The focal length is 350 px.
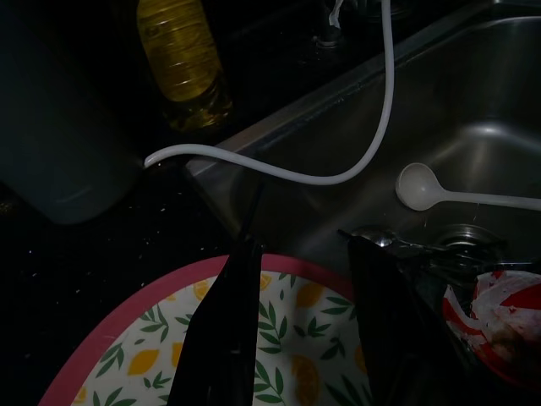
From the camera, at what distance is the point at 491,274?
371 mm

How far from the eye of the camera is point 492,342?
358mm

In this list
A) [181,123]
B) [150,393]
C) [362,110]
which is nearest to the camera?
[150,393]

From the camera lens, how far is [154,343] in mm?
203

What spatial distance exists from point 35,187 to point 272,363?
0.239m

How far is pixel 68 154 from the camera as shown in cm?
27.0

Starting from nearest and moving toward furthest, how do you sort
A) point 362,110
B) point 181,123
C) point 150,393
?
point 150,393 → point 181,123 → point 362,110

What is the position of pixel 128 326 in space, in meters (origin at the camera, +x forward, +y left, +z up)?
(0.210, 0.092, -0.078)

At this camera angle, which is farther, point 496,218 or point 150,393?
point 496,218

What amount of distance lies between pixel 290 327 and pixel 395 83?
377 mm

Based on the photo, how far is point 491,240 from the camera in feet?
1.506

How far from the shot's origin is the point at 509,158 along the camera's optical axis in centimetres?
52.6

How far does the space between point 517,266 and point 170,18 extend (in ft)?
1.651

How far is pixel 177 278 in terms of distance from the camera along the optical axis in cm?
22.3

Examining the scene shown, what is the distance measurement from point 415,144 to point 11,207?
1.798 ft

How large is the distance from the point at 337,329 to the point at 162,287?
11.5 centimetres

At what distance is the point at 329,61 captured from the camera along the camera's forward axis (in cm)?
42.9

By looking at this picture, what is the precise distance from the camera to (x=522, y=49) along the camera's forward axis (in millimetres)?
467

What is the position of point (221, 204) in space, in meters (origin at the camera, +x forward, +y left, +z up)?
(0.335, 0.053, -0.002)

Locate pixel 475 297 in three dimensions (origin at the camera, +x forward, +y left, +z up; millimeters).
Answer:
(376, -225, -107)

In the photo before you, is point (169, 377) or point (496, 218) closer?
point (169, 377)

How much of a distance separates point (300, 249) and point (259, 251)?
383mm

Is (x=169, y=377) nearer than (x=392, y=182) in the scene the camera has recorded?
Yes
